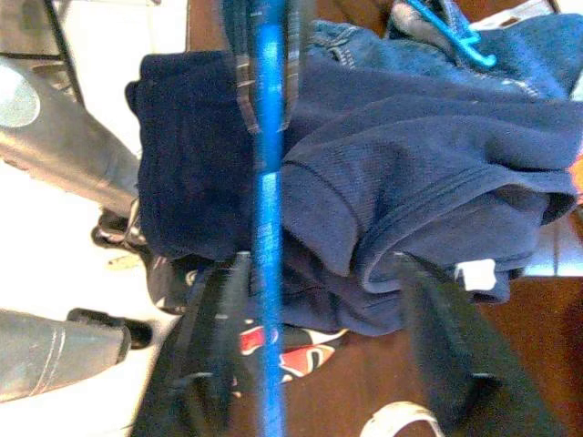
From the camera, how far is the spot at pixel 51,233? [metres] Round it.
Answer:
0.90 m
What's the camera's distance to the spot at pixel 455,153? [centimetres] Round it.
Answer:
16 cm
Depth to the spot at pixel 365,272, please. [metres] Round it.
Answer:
0.17 m
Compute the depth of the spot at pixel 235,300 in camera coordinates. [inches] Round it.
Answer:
3 in
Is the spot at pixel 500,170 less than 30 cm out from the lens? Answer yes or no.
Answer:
yes
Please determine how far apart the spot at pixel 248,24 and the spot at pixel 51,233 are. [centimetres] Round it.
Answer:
98 cm
